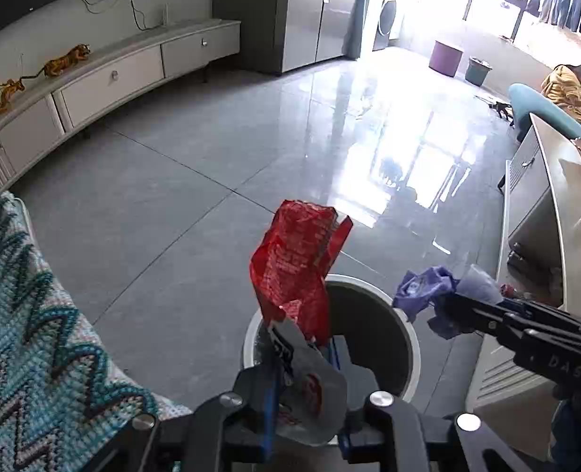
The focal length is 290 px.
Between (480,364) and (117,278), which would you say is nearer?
(480,364)

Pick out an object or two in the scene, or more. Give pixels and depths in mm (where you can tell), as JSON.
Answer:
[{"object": "low white table", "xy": [560, 215]}, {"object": "purple wrapper", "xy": [425, 288]}, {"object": "round white trash bin", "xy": [404, 328]}, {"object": "red snack wrapper", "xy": [298, 267], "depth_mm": 125}, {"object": "zigzag teal rug", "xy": [40, 352]}, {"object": "white TV cabinet", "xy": [111, 82], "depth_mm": 1058}]

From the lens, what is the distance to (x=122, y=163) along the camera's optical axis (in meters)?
1.033

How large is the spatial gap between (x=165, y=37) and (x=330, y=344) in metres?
1.644

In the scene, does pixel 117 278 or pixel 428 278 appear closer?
pixel 428 278

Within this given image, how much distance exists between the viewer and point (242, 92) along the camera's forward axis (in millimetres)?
1473

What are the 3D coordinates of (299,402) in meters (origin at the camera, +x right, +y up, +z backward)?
(0.003, -0.054, -0.084)

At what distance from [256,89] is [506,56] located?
2.965m

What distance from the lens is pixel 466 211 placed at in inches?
38.94

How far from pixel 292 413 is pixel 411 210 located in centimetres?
97.3

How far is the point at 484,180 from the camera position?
3.803 ft

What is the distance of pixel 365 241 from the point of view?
840 millimetres

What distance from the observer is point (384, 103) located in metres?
1.546

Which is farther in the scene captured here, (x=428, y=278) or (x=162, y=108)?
(x=162, y=108)

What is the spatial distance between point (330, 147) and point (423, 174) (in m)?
0.404

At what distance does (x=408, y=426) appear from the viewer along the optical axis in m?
0.059

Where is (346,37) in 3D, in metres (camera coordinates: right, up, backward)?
(0.428, 1.643, -1.941)

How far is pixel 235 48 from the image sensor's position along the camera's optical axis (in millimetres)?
1573
